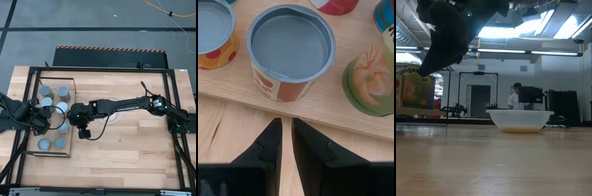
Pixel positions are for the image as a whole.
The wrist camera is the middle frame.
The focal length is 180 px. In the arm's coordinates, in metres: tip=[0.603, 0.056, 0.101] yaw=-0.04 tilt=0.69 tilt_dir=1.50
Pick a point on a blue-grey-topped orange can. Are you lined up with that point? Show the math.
Blue-grey-topped orange can: at (291, 46)
Where the gripper would land, going straight down: (279, 141)
Offset right in the picture ≈ 0.004 m
Offset up in the picture ≈ 0.060 m
Picture right, in the arm's axes = (cos(yaw), sin(yaw)) = (cos(-0.04), sin(-0.04)) = (0.999, -0.040)
Picture up, in the arm's axes = (-sin(yaw), cos(yaw)) = (0.040, 0.999)
Move = offset right × picture right + offset up × picture up = 0.004 × (0.999, -0.040) + 0.060 × (0.040, 0.999) = (0.006, 0.060) m
Target = tip + move = (0.603, 0.056) + (0.006, 0.060) = (0.609, 0.116) m
Length of the move = √(0.006² + 0.060²) = 0.060 m
Lined up (within 0.02 m)? 0.060 ≥ 0.02, so no
